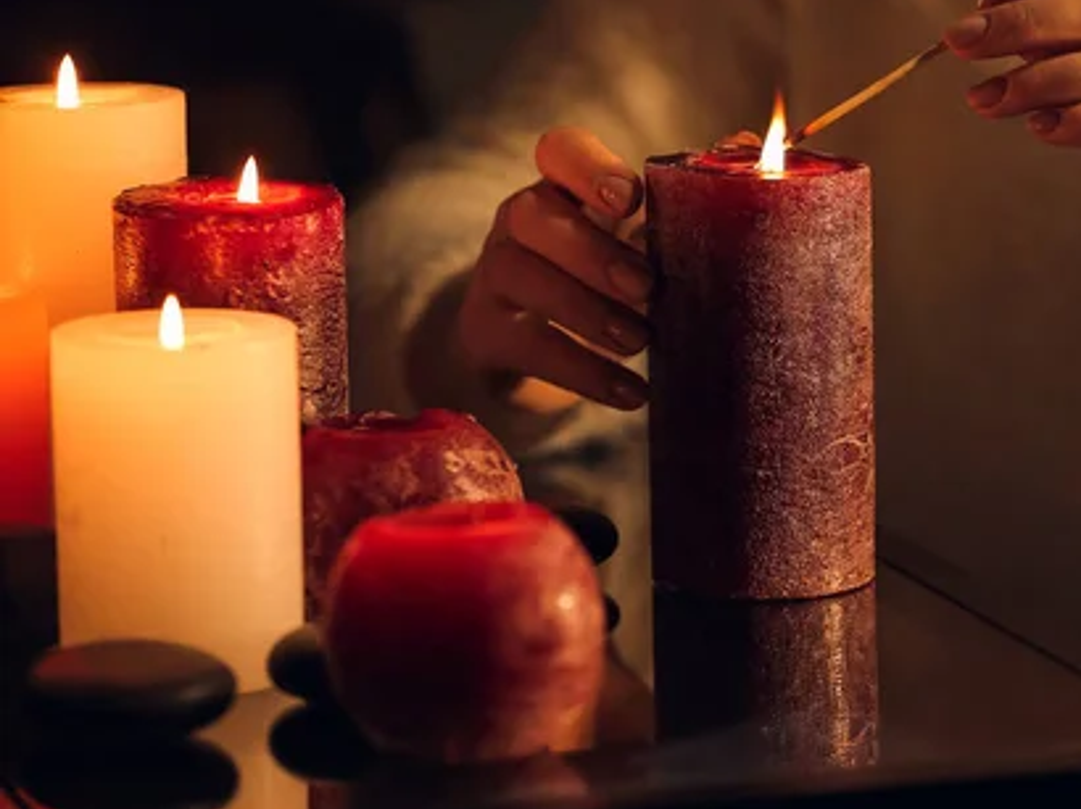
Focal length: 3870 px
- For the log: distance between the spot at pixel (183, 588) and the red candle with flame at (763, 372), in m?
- They're about 0.192 m apart.
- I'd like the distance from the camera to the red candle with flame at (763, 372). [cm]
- The red candle with flame at (763, 372) sits about 119.1 cm away.
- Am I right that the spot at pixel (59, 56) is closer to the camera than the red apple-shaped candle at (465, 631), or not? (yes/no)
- no
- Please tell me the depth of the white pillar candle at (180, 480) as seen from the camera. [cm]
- The white pillar candle at (180, 480) sits about 110.9 cm away.
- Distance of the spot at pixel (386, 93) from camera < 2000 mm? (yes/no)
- yes
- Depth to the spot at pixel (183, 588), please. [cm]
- The depth is 111.9 cm.
